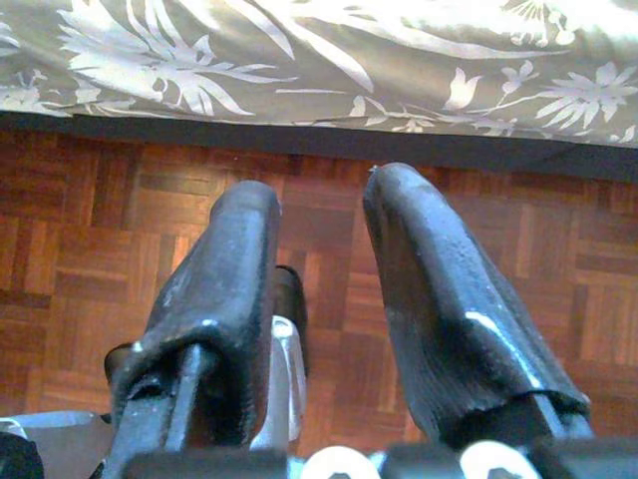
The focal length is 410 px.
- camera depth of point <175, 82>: 405 millimeters.
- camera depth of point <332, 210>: 703 millimeters.
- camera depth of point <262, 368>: 69 millimeters.
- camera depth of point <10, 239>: 719 millimeters.
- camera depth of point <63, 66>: 391 millimeters.
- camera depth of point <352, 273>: 704 millimeters.
